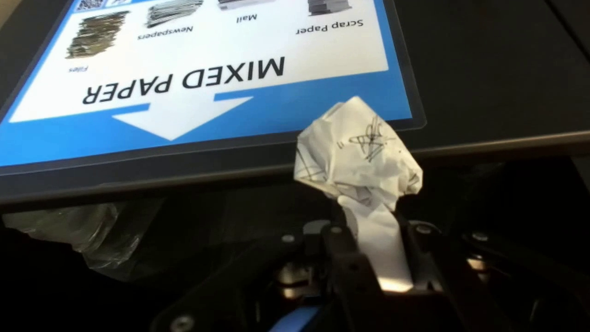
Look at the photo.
### Is the sign at column 198, row 83 at a shallower depth than the door at column 488, row 74? Answer yes or no.
No.

### How far away from the viewer does pixel column 13, row 158 sit? Report lengths in cm.
About 22.2 cm.

### Tell me the distance from the viewpoint to pixel column 557, row 97. Report lengths in cm.
About 17.7 cm.

### how much further back is pixel column 384, row 52 compared to pixel column 388, row 246
Report lengths in cm.
About 8.8 cm.

### what is distance of pixel column 215, row 186 to the camera
Report lengths in cm.
About 19.6 cm.

